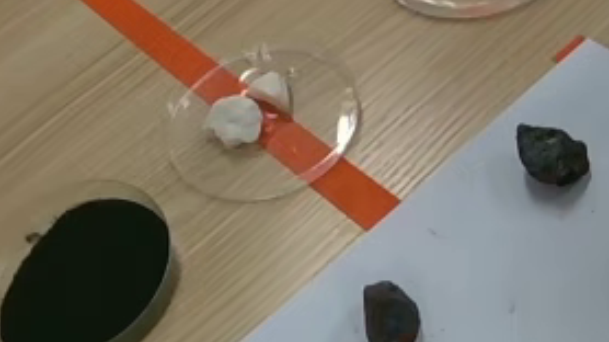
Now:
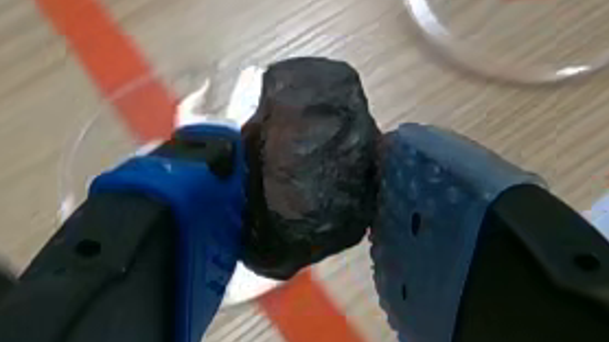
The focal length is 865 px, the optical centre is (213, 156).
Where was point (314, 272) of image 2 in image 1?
[349, 160]
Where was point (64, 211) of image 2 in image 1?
[173, 155]
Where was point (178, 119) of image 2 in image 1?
[241, 88]
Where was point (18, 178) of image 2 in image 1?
[135, 147]
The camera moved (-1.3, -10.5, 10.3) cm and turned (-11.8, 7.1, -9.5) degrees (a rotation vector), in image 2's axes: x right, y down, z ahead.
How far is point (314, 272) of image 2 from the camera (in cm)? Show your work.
In image 1: (349, 160)
Lens distortion: small
With the camera's turn undone = (349, 160) rotated by (11.8, -7.1, 9.5) degrees = (255, -5)
Parallax in y = -5 - 272 = -277 px
Pixels from centre = -5 - 156 = -161 px
Depth = (focal length × move down - pixels from centre × move ahead) / parallax = (865 × (-10.5) - (-161) × 10.3) / (-277) = (-9082.5 - (-1658.3)) / (-277) = -7424.2 / (-277) = 26.8 cm
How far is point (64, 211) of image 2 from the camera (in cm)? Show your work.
In image 1: (173, 155)
Lens distortion: small
With the camera's turn undone = (173, 155) rotated by (11.8, -7.1, 9.5) degrees = (78, -42)
Parallax in y = -42 - 211 = -253 px
Pixels from centre = -42 - 156 = -198 px
Depth = (focal length × move down - pixels from centre × move ahead) / parallax = (865 × (-10.5) - (-198) × 10.3) / (-253) = (-9082.5 - (-2039.4)) / (-253) = -7043.1 / (-253) = 27.8 cm
